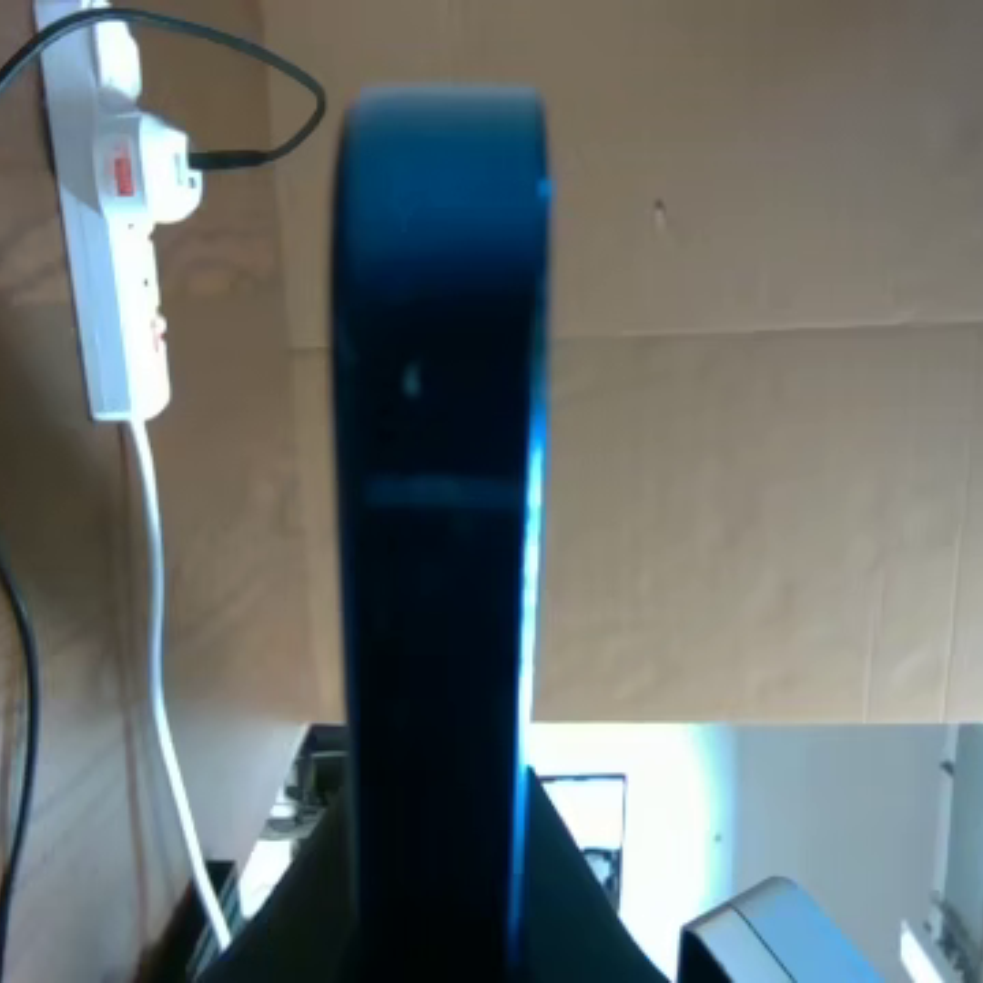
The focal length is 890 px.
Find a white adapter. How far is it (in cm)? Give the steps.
Position in the image: (129, 178)
Endpoints: (65, 229), (192, 211)
Span in pixels = √((192 - 65)² + (229 - 211)²) = 128 px
True span ≈ 6.2 cm
Depth = focal length × true span / span in pixels = 890 × 6.2 / 128 = 43.1 cm
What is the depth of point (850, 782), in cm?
344.2
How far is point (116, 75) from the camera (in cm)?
42.7
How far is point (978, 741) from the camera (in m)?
3.370
